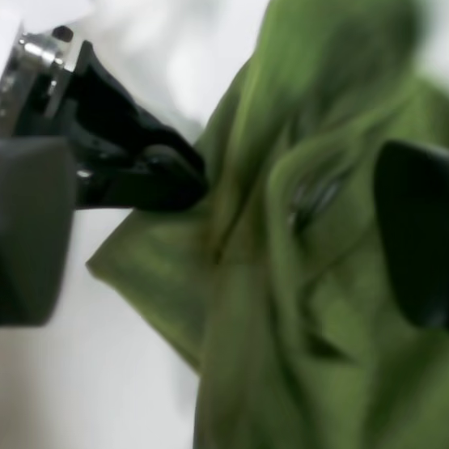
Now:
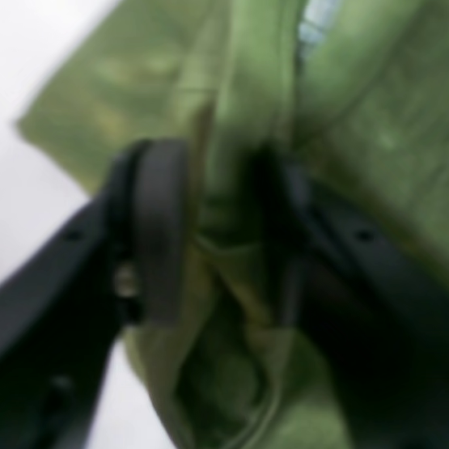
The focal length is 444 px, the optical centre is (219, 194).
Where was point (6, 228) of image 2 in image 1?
[84, 329]
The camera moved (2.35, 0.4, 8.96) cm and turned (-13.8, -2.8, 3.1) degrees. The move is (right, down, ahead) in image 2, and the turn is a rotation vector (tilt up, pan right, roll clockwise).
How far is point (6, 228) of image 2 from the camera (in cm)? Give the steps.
Match in image 1: (84, 329)
Lens distortion: small
Corrected for the turn = (84, 329) rotated by (13.8, 2.8, -3.1) degrees = (117, 223)
Shift in x = 117 - 6 = 111 px
Pixels from centre = 117 - 219 = -102 px
Depth = (focal length * move right - pixels from centre * move ahead) / shift = (444 * 2.35 - (-102) * 8.96) / 111 = (1043.4 - (-913.92)) / 111 = 1957.32 / 111 = 17.6 cm
